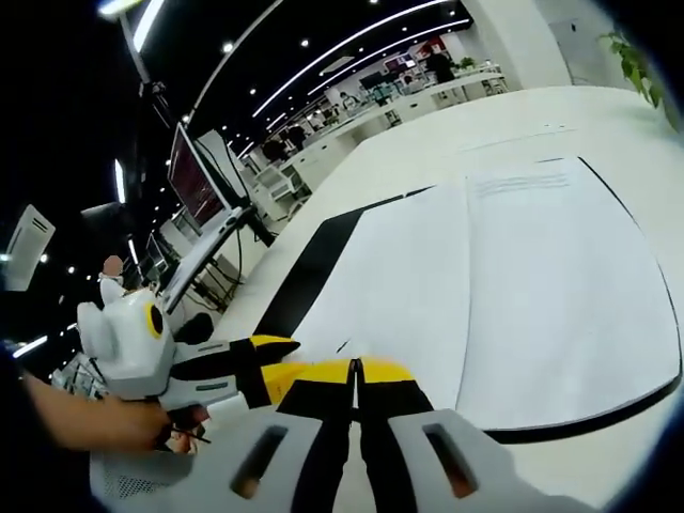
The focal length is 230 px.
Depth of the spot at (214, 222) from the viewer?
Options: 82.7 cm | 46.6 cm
46.6 cm
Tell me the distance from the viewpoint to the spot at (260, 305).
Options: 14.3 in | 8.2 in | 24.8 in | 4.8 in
14.3 in
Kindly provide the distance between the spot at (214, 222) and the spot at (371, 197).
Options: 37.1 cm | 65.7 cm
37.1 cm
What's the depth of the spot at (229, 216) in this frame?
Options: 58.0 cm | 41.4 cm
41.4 cm
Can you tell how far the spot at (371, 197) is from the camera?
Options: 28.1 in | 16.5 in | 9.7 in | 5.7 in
16.5 in
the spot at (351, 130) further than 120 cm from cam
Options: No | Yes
Yes
